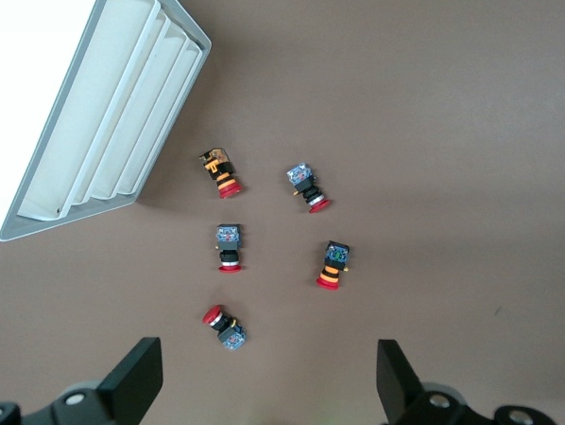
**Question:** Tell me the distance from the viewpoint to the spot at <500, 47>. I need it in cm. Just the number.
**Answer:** 55.5

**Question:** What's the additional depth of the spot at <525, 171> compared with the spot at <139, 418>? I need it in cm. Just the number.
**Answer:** 45.6

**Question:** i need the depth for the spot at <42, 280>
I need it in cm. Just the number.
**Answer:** 65.9

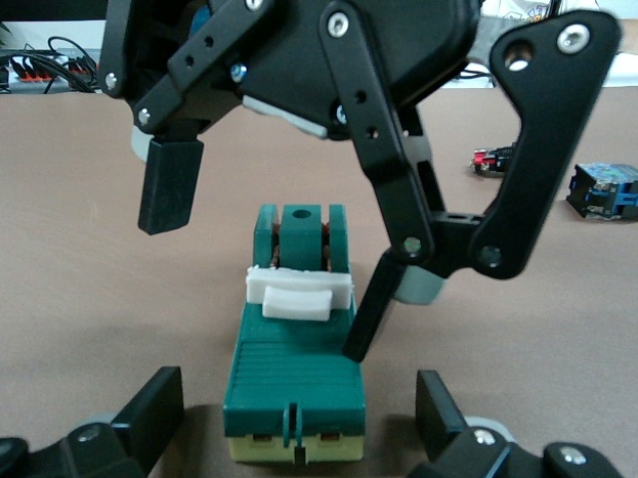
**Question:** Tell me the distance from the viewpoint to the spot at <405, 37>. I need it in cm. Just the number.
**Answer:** 9.8

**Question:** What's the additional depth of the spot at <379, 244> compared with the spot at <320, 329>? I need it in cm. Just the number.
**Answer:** 11.1

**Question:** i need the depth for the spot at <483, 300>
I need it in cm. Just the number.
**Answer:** 20.5

